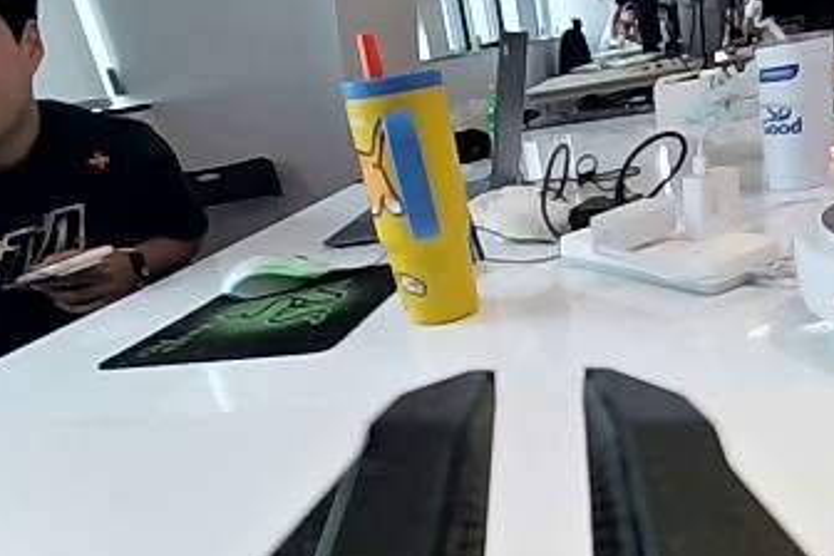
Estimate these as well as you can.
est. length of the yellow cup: 20 cm
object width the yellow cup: 8 cm
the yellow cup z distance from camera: 59 cm
